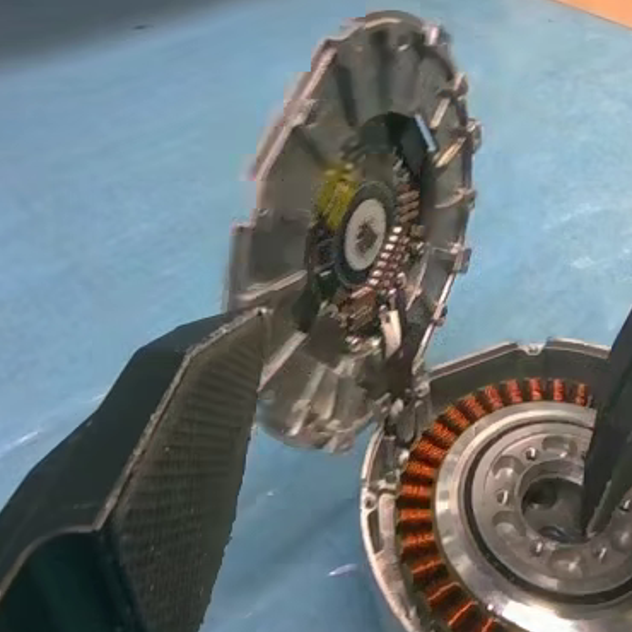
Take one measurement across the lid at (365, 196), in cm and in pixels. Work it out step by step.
Real size ≈ 8.6 cm
Edges: (292, 442), (418, 20)
Size in pixels = √((418 − 292)² + (442 − 20)²) = 440 px
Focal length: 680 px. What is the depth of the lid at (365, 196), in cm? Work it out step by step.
Distance = focal length × real size ÷ size in pixels = 680 × 8.6 ÷ 440 = 13.3 cm
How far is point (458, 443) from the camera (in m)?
0.163
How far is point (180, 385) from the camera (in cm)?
7.3
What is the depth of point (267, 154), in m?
0.104
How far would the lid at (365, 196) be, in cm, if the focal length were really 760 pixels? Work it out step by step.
Distance = focal length × real size ÷ size in pixels = 760 × 8.6 ÷ 440 = 14.9 cm
